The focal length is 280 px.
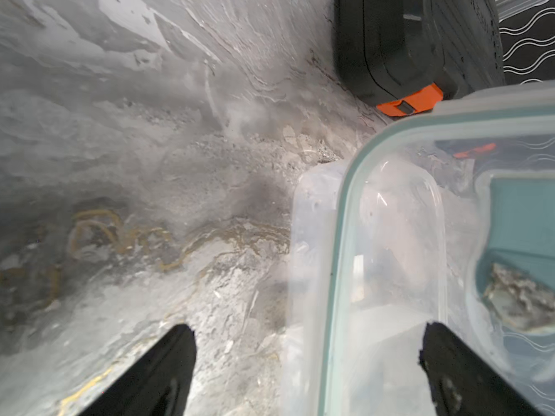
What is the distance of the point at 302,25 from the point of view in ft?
0.693

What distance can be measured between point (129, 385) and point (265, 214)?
0.115 metres

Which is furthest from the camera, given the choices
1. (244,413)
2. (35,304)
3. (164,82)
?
(244,413)

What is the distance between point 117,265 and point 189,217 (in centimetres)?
3.6

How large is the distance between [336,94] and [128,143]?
170 mm

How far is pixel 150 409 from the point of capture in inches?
3.24

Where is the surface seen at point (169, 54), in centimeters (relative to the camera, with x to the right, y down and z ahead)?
(-5.5, -7.5, 14.7)

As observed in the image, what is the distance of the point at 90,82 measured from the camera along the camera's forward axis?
0.414 feet

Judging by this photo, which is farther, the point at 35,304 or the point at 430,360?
the point at 35,304

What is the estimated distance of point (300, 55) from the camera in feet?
0.683

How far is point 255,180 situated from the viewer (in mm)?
178

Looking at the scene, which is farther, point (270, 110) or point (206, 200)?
point (270, 110)

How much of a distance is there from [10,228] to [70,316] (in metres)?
0.036

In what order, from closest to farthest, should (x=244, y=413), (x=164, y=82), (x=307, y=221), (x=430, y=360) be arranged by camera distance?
(x=430, y=360)
(x=164, y=82)
(x=244, y=413)
(x=307, y=221)

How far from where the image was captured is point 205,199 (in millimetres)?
157

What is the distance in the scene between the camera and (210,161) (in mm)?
160

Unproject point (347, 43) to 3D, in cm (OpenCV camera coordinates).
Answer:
(5.7, -12.6, 21.3)

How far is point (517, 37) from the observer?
517mm

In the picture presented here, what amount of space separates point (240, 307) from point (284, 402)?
0.068 m

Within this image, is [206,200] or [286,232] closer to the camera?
[206,200]

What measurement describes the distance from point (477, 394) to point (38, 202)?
152 millimetres

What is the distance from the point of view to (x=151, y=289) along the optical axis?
5.49 inches

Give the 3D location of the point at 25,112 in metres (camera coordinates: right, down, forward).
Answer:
(-0.093, -0.034, 0.114)
